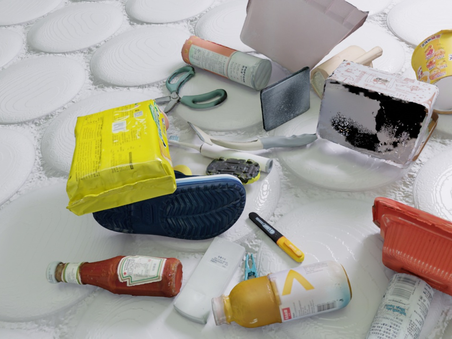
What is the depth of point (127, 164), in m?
0.666
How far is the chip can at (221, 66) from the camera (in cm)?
99.0
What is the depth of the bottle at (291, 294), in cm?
59.9
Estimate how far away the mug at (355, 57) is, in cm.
88.7
